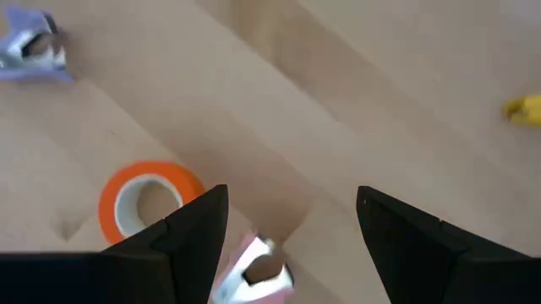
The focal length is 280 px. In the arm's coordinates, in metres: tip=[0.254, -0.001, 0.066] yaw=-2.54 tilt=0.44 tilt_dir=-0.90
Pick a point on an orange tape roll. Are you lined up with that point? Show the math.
Orange tape roll: pixel (149, 198)
Spot straight below the gripper: (288, 187)
Offset right in the picture ≈ -0.097 m
Offset up in the picture ≈ -0.009 m
Picture right, in the arm's axes = (cos(yaw), sin(yaw)) = (cos(-2.54), sin(-2.54)) = (-0.824, -0.566)
Picture up, in the arm's axes = (-sin(yaw), cos(yaw)) = (0.566, -0.824)
Move = offset right * picture right + offset up * picture up = -0.097 * (-0.824, -0.566) + (-0.009) * (0.566, -0.824) = (0.075, 0.062) m
Goal = tip + move = (0.254, -0.001) + (0.075, 0.062) = (0.329, 0.061) m
Length of the move = sqrt(0.075^2 + 0.062^2) = 0.097 m
Lined up (within 0.02 m)? 0.097 >= 0.02, so no
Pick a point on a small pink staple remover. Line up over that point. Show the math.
Small pink staple remover: pixel (253, 270)
Spot straight below the gripper: (288, 187)
Offset right in the picture ≈ -0.023 m
Offset up in the picture ≈ -0.053 m
Picture right, in the arm's axes = (cos(yaw), sin(yaw)) = (cos(-2.54), sin(-2.54)) = (-0.824, -0.566)
Picture up, in the arm's axes = (-sin(yaw), cos(yaw)) = (0.566, -0.824)
Move = offset right * picture right + offset up * picture up = -0.023 * (-0.824, -0.566) + (-0.053) * (0.566, -0.824) = (-0.011, 0.057) m
Goal = tip + move = (0.254, -0.001) + (-0.011, 0.057) = (0.243, 0.056) m
Length of the move = sqrt((-0.011)^2 + 0.057^2) = 0.058 m
Lined up already (within 0.02 m)? 0.058 >= 0.02, so no
